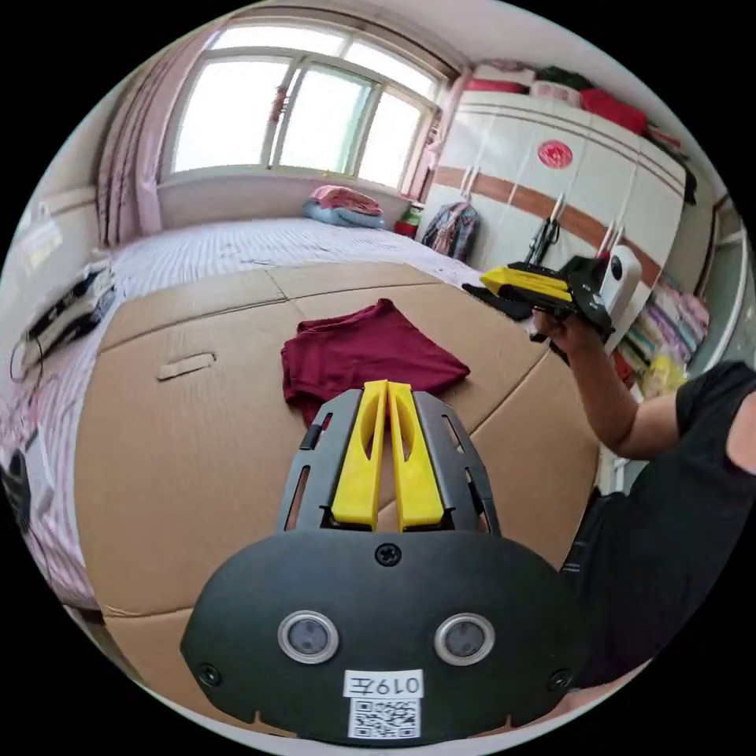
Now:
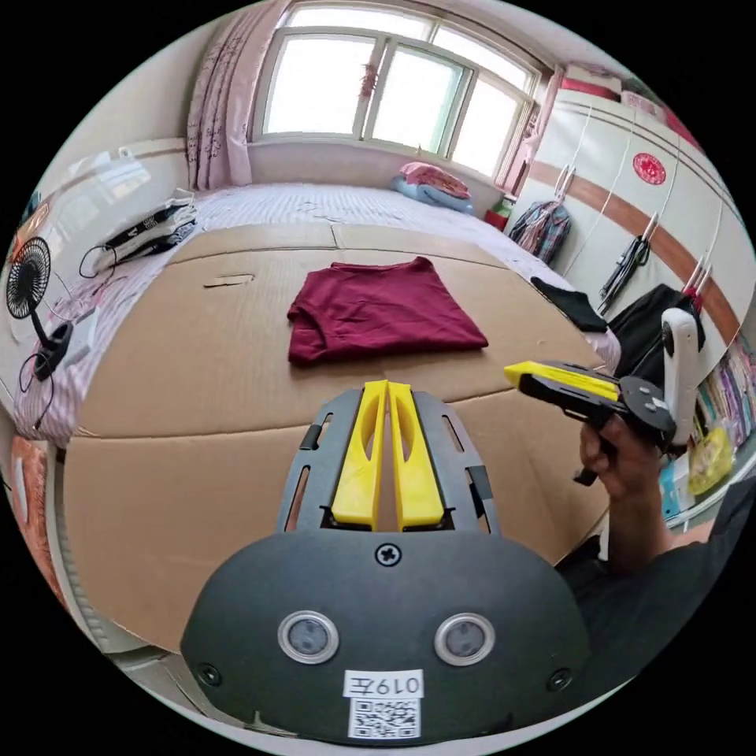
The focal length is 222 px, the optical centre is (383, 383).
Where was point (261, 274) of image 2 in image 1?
[221, 350]
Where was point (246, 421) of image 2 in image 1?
hidden
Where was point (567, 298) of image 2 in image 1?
[498, 296]
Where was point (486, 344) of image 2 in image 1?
[468, 372]
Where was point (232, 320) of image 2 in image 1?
[219, 422]
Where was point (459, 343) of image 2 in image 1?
[450, 380]
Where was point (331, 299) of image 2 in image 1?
[324, 370]
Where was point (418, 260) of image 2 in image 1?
[380, 302]
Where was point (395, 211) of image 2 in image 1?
[318, 241]
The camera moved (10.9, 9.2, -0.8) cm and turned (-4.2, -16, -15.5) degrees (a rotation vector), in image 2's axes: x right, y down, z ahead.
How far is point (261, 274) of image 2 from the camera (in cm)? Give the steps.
In image 1: (221, 350)
Lens distortion: too large to triangulate
Estimated depth ≈ 43.9 cm
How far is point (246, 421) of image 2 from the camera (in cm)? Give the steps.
In image 1: hidden, so can't triangulate
Estimated depth ≈ 24.0 cm
